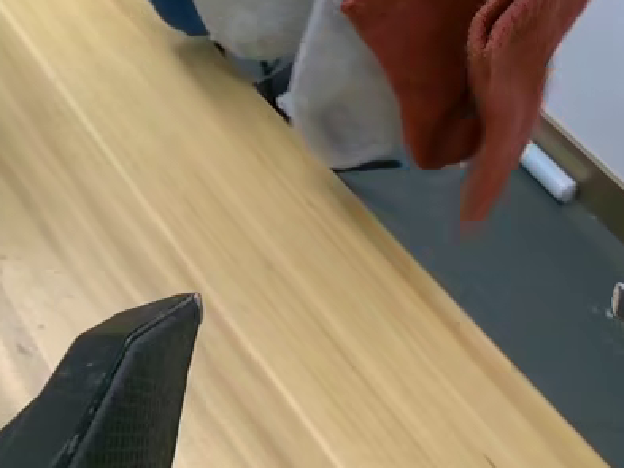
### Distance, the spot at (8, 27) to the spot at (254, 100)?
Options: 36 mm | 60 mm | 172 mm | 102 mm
172 mm

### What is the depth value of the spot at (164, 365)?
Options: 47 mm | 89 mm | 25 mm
89 mm

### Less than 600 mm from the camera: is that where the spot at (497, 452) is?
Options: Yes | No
Yes

